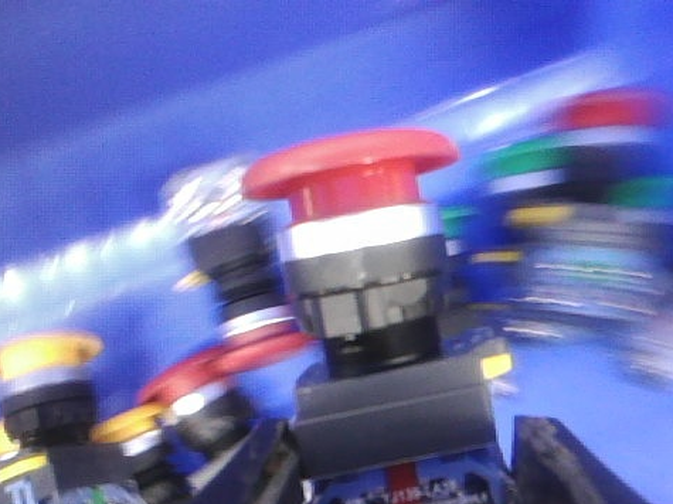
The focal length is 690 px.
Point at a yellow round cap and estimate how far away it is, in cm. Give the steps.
Pixel: (24, 354)
Opposite edges: (34, 334), (41, 368)
Span in pixels = √((41 − 34)² + (368 − 334)²) = 35 px
Real span ≈ 1.2 cm
Distance from the camera = focal length × real span ÷ span in pixels = 690 × 1.2 ÷ 35 = 23.7 cm
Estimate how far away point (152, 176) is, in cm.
30.3
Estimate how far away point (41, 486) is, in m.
0.226
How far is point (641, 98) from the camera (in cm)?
25.0
